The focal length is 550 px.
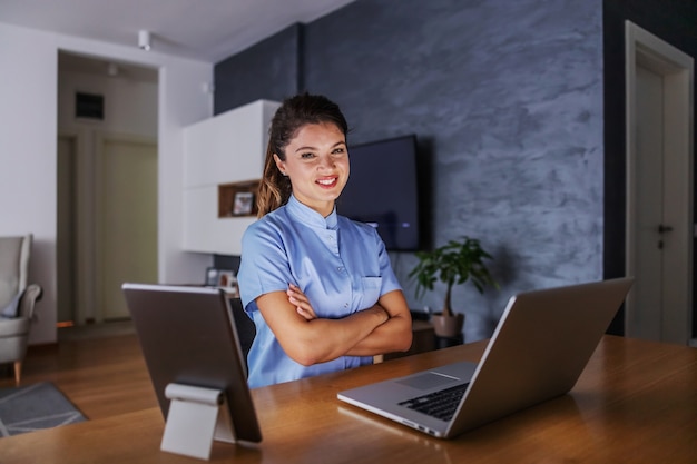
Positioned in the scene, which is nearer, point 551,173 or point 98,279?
point 551,173

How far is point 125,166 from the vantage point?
253 inches

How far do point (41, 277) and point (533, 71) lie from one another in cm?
436

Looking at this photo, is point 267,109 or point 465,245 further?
point 267,109

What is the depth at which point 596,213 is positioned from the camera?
2656mm

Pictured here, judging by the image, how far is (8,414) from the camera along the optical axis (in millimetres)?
3119

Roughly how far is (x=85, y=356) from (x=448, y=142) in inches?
136

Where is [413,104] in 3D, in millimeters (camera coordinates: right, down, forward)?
(431, -848, 3621)

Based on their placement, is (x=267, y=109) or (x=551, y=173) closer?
(x=551, y=173)

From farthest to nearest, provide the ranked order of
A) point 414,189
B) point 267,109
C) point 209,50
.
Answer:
point 209,50, point 267,109, point 414,189

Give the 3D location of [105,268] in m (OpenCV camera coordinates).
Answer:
(-2.80, 0.42, 6.30)

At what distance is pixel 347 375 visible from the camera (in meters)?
1.09

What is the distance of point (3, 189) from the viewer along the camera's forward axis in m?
4.64

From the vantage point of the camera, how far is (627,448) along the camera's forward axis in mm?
742

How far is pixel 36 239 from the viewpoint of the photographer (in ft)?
15.7

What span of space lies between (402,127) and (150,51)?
9.88ft

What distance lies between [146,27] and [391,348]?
14.2 ft

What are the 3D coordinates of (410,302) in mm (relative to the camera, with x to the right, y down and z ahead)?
(419, 476, 3709)

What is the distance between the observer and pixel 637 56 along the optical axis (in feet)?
10.2

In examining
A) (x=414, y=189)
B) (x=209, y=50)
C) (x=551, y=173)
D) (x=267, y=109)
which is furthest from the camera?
(x=209, y=50)

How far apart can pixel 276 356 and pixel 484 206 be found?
2.13 m

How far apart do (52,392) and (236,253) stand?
1802 millimetres

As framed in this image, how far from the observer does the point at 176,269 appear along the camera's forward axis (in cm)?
554
